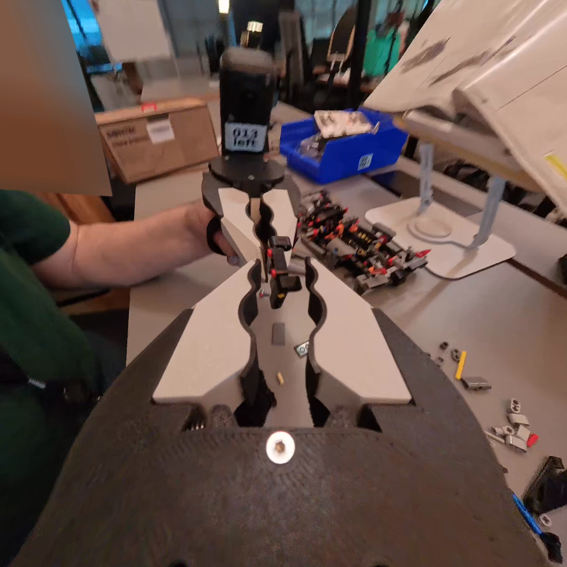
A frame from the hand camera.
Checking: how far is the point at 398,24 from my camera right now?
72.4 inches

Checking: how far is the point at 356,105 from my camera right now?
39.3 inches

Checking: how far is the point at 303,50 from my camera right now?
53.1 inches

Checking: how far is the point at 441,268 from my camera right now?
15.0 inches

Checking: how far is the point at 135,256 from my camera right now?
13.7 inches

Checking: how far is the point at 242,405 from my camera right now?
10.0 inches

